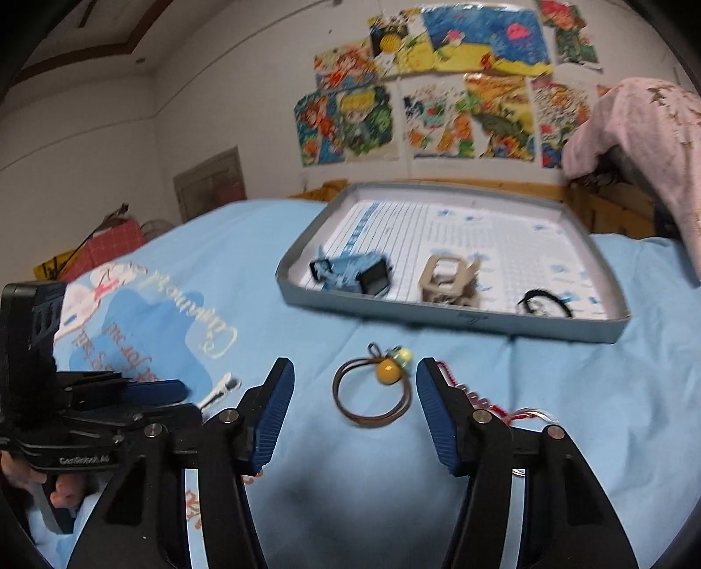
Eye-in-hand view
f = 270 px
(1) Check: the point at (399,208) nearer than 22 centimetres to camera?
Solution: no
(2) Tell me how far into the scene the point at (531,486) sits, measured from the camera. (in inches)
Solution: 2.0 inches
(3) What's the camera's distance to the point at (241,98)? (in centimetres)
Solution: 116.7 centimetres
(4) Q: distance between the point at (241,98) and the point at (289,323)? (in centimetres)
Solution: 160.8 centimetres
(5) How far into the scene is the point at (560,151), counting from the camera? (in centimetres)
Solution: 69.3 centimetres
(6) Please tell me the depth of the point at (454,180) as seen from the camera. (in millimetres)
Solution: 950 millimetres
